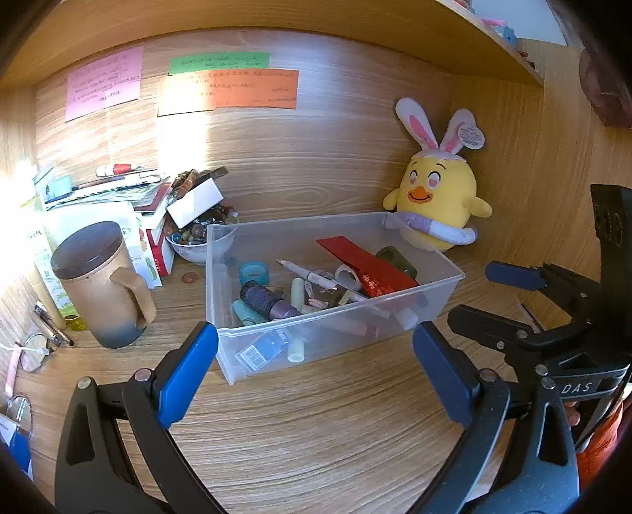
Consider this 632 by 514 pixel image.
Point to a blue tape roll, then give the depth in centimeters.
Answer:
(254, 273), 29.0 centimeters

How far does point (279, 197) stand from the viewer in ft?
1.291

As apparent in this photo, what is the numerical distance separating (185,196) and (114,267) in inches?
5.40

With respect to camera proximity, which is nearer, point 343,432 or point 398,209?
point 343,432

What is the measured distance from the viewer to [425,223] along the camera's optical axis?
0.334 metres

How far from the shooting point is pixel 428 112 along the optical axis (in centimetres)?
38.0

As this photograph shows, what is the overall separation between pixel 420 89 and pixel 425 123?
3.19 inches

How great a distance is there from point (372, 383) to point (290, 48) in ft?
1.435

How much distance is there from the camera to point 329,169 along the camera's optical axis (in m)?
0.396

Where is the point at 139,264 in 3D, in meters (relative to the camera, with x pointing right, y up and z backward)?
(-0.214, -0.010, -0.238)

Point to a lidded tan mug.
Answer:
(99, 285)

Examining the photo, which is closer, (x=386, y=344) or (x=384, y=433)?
(x=384, y=433)

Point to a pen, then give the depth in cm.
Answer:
(316, 277), 28.4 cm

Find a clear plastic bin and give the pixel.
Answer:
(450,273)

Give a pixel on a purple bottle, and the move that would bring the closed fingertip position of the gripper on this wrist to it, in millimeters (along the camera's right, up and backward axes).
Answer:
(265,303), offset (-48, -11, -96)

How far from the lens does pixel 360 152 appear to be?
1.299 ft

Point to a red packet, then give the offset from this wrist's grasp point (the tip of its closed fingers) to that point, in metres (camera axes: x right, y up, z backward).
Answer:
(367, 267), offset (0.058, 0.022, -0.134)

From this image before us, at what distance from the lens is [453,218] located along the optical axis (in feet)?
1.092

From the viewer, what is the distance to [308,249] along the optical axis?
329 mm

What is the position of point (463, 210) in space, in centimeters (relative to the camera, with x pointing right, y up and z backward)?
(23.5, 7.2, -33.0)

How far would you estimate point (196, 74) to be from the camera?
0.778ft

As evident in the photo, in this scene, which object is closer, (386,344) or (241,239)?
(386,344)

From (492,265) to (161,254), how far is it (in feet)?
1.188
